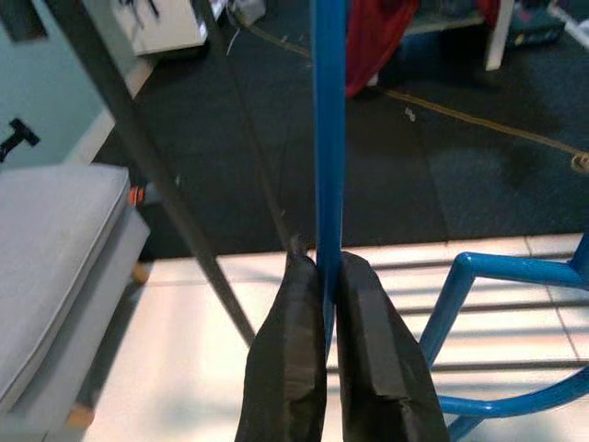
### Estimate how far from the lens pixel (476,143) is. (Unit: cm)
Approximately 102.3 centimeters.

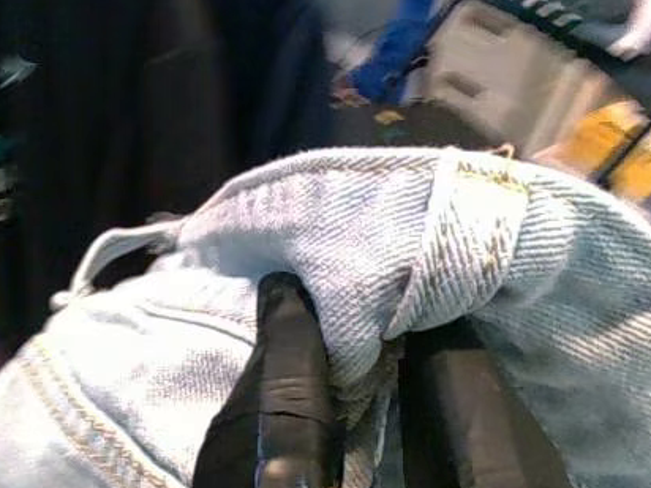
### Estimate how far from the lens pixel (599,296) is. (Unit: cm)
Approximately 8.5 centimeters.

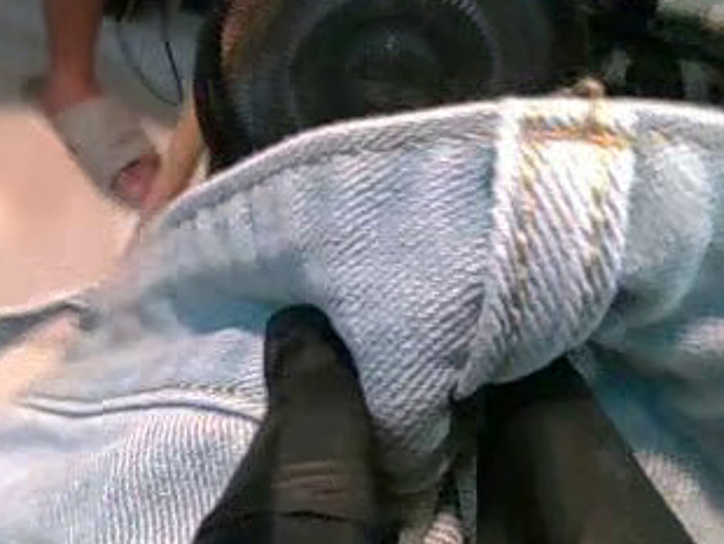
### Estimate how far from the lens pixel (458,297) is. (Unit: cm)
Approximately 7.4 centimeters.

